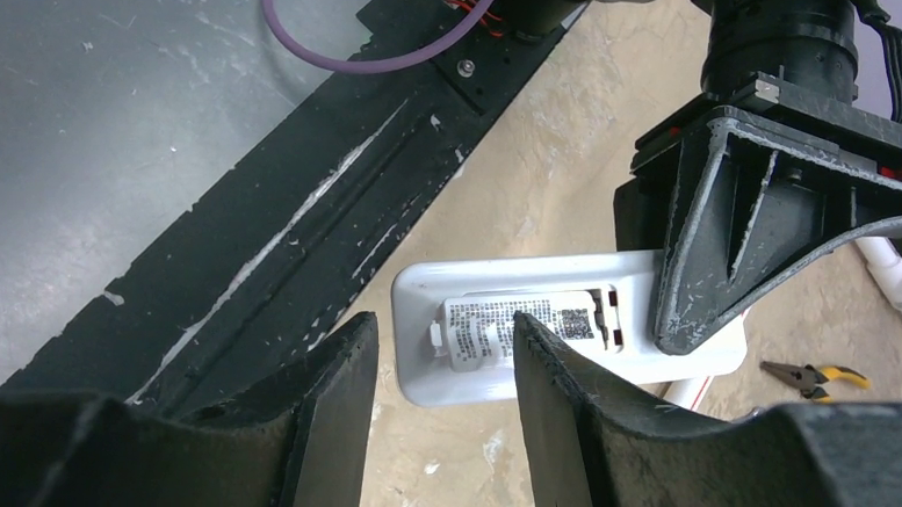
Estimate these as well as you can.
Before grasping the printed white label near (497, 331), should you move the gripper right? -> Yes
